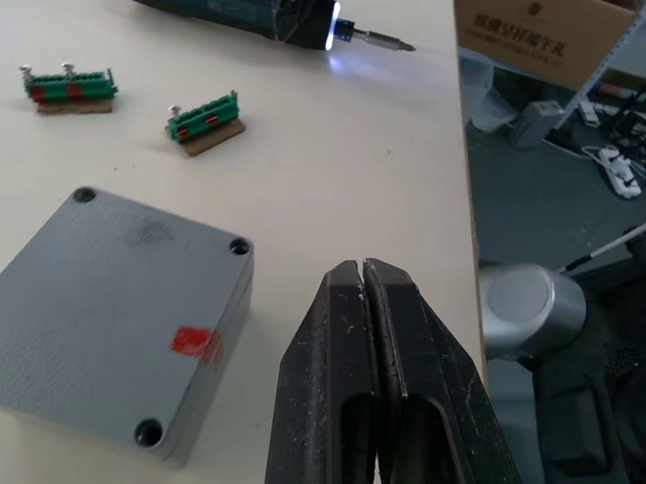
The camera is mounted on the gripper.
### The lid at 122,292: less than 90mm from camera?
nope

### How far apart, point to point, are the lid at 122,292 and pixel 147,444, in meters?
The Euclidean distance from the lid at 122,292 to pixel 147,444 measures 0.05m.

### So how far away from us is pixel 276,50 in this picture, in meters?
From the viewpoint of this photo, pixel 276,50 is 0.31m away.

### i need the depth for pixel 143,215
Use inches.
Relative to the camera, pixel 143,215 sits at a depth of 6in.

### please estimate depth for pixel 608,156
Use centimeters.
Along the camera's viewing axis, pixel 608,156 is 154cm out.

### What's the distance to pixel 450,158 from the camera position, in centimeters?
Pixel 450,158 appears at a camera distance of 28cm.

